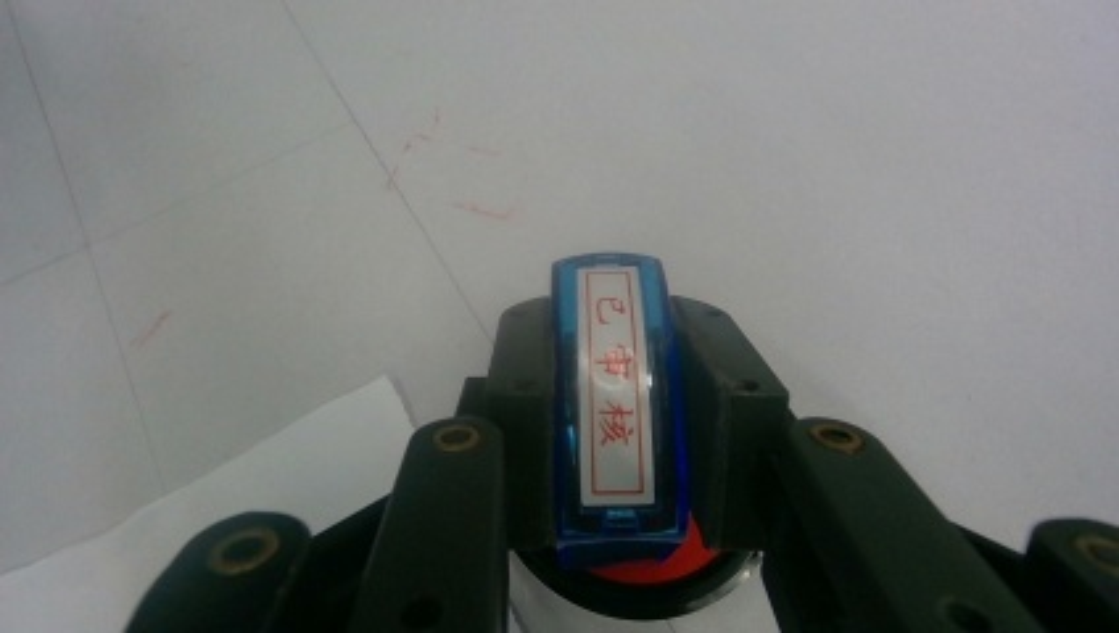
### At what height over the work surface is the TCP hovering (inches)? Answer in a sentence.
The tips are 1.6 inches up.

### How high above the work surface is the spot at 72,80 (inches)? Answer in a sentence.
Its height is 0.0 inches.

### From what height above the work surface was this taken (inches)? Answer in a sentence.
It's 5.8 inches up.

